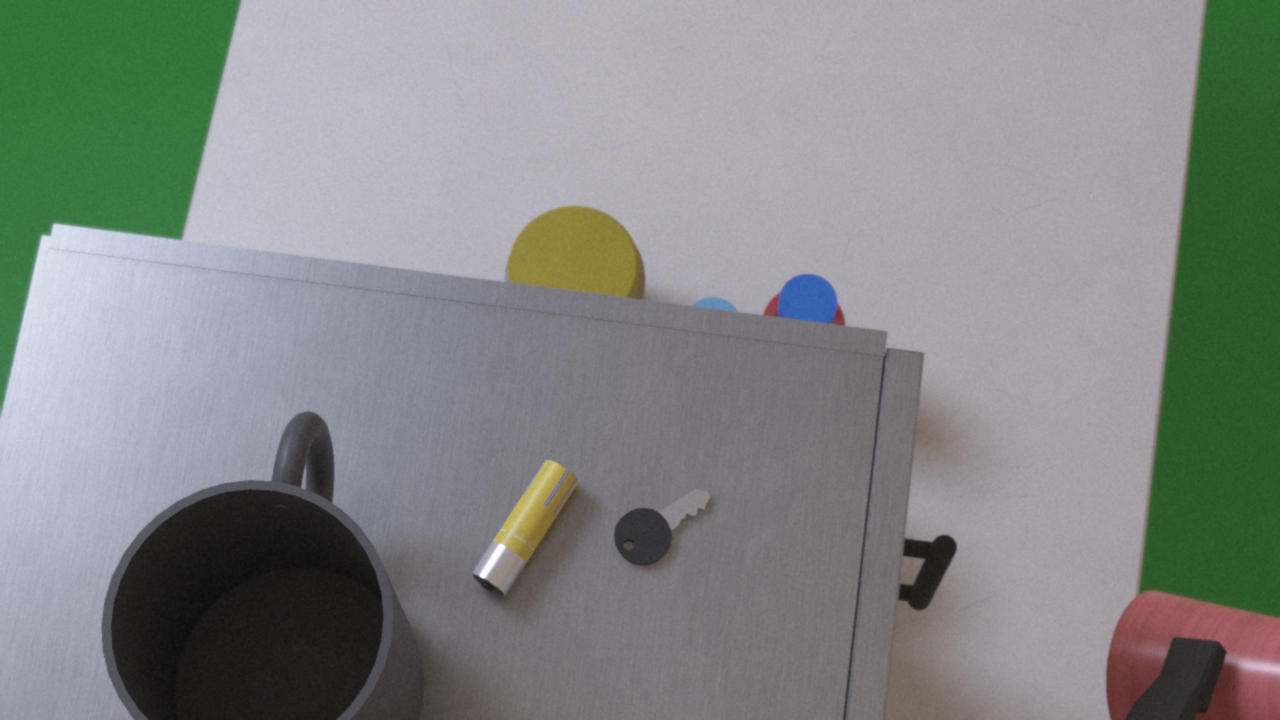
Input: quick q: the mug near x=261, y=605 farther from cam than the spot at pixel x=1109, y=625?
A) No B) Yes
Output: A)
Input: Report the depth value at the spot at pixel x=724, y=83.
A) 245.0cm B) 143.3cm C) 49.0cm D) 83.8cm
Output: B)
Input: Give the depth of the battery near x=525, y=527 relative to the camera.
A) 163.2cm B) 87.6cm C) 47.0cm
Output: B)
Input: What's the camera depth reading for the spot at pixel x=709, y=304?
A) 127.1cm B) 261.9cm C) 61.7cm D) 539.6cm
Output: A)
